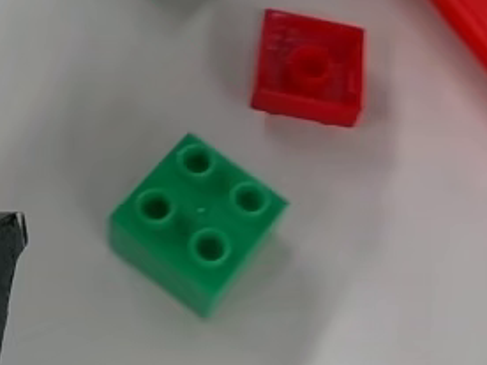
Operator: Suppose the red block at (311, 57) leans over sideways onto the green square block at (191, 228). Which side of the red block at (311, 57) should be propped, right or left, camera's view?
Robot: left
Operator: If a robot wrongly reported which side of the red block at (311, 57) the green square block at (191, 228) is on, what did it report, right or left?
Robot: right
